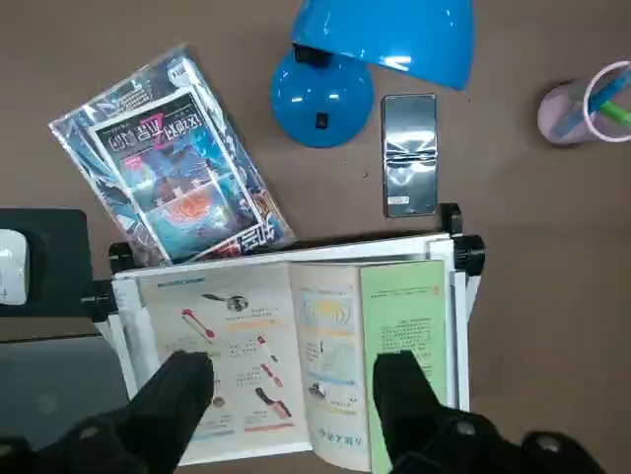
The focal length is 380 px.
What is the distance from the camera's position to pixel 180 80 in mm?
503

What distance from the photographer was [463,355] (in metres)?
0.47

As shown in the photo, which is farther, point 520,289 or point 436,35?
point 520,289

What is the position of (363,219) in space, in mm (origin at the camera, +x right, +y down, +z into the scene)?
(65, -31, 557)

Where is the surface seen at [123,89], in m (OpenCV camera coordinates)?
(-0.260, -0.202, 0.504)

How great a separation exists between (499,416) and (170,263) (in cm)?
57.4

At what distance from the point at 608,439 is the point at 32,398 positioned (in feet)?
3.08

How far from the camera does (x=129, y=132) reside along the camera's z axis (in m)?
0.49

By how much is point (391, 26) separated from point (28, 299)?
0.63 meters

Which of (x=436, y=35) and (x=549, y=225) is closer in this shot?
(x=436, y=35)

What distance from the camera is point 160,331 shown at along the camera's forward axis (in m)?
0.44

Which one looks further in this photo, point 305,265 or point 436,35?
point 305,265

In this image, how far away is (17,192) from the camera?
1.754 ft

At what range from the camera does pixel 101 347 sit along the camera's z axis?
57.5cm

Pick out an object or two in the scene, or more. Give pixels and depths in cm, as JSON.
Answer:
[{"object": "book", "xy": [295, 346], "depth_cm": 45.4}, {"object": "black phone", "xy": [408, 152], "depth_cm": 53.3}, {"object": "green leaf", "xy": [408, 336], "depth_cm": 39.9}]

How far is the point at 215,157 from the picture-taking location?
52.1 cm

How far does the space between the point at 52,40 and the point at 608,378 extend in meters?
0.96

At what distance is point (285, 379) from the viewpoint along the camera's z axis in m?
0.46
